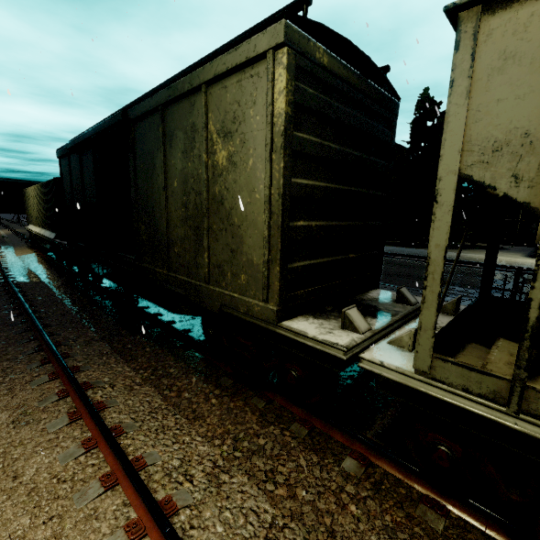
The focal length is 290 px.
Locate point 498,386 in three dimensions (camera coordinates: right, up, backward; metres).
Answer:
(1.72, -0.88, -2.21)

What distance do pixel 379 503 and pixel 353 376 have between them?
2440 millimetres

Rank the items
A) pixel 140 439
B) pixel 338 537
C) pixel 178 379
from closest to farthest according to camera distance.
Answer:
pixel 338 537, pixel 140 439, pixel 178 379

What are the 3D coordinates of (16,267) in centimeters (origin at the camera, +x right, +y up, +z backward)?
(-1235, 15, -1433)

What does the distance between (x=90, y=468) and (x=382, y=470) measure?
3288mm

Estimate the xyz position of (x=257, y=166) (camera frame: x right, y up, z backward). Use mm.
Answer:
(-162, 1297, -3669)

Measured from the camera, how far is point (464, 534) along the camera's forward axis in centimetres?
268

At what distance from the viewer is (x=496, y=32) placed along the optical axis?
1991 mm

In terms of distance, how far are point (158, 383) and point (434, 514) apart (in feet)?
13.7

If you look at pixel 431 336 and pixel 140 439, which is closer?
pixel 431 336

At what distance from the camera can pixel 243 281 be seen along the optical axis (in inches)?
162

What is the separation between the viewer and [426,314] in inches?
98.2

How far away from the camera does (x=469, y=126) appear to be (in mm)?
2151

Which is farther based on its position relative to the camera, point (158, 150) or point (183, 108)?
point (158, 150)

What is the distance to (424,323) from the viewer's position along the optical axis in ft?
8.26

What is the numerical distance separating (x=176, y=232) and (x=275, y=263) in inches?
98.2

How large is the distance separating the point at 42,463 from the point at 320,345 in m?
3.42

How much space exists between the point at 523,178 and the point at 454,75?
0.91 metres

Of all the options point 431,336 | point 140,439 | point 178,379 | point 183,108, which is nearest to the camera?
point 431,336

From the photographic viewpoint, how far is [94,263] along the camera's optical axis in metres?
9.69

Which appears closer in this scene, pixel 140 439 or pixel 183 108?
pixel 140 439

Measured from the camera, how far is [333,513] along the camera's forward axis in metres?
2.89

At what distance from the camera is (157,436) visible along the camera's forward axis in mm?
3790
